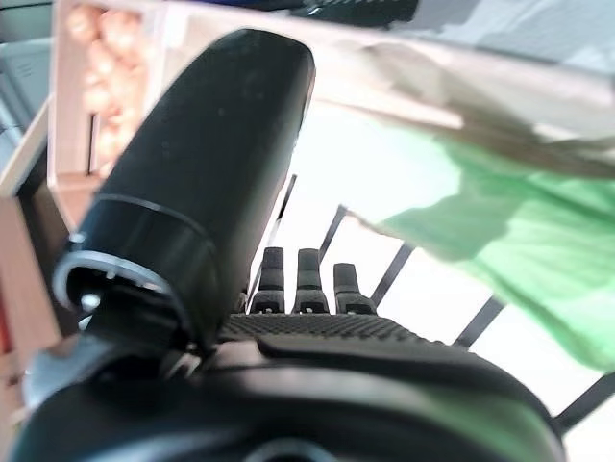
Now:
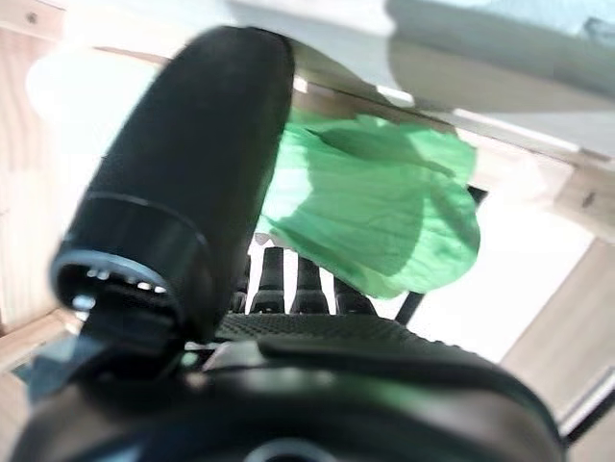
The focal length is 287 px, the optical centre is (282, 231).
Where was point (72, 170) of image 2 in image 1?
hidden
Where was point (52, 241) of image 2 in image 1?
hidden
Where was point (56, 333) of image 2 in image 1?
hidden
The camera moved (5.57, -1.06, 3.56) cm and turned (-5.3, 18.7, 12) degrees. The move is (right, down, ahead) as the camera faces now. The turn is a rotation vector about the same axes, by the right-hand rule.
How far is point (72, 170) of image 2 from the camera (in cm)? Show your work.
Same point in image 1: hidden, so can't triangulate
Depth by eye ≈ 30.3 cm
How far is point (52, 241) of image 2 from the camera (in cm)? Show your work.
Same point in image 1: hidden, so can't triangulate
Depth by eye ≈ 33.7 cm
